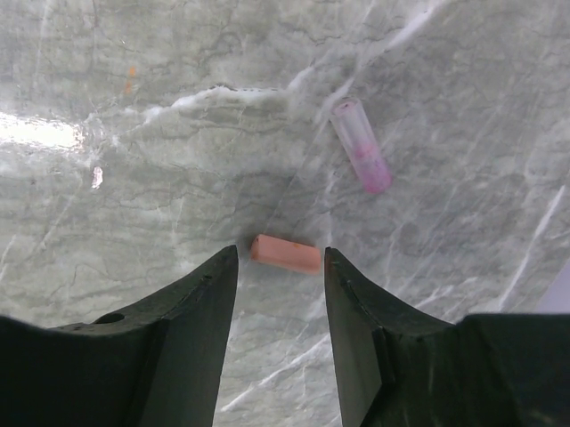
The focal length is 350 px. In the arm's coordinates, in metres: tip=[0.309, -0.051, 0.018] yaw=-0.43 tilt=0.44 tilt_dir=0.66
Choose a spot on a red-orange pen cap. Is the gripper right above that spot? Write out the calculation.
Red-orange pen cap: pixel (285, 253)
Spot straight below the gripper: (276, 247)
Error right in the picture ≈ 0.004 m
Error up in the picture ≈ -0.004 m
Picture right, in the arm's axes = (cos(yaw), sin(yaw)) = (cos(-0.43), sin(-0.43)) = (0.909, -0.417)
Picture up, in the arm's axes = (-sin(yaw), cos(yaw)) = (0.417, 0.909)
Move = error right × picture right + error up × picture up = 0.004 × (0.909, -0.417) + (-0.004) × (0.417, 0.909) = (0.002, -0.005) m
Goal = tip + move = (0.309, -0.051) + (0.002, -0.005) = (0.311, -0.056) m
Distance to move = √(0.002² + (-0.005)²) = 0.005 m
Lined up (within 0.02 m)? 0.005 < 0.02, so yes
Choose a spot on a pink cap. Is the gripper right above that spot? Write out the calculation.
Pink cap: pixel (361, 148)
Spot straight below the gripper: (276, 247)
Error right in the picture ≈ 0.033 m
Error up in the picture ≈ 0.045 m
Picture right, in the arm's axes = (cos(yaw), sin(yaw)) = (cos(-0.43), sin(-0.43)) = (0.909, -0.417)
Picture up, in the arm's axes = (-sin(yaw), cos(yaw)) = (0.417, 0.909)
Move = error right × picture right + error up × picture up = 0.033 × (0.909, -0.417) + 0.045 × (0.417, 0.909) = (0.049, 0.027) m
Goal = tip + move = (0.309, -0.051) + (0.049, 0.027) = (0.358, -0.024) m
Distance to move = √(0.049² + 0.027²) = 0.056 m
Lined up (within 0.02 m)? 0.056 ≥ 0.02, so no
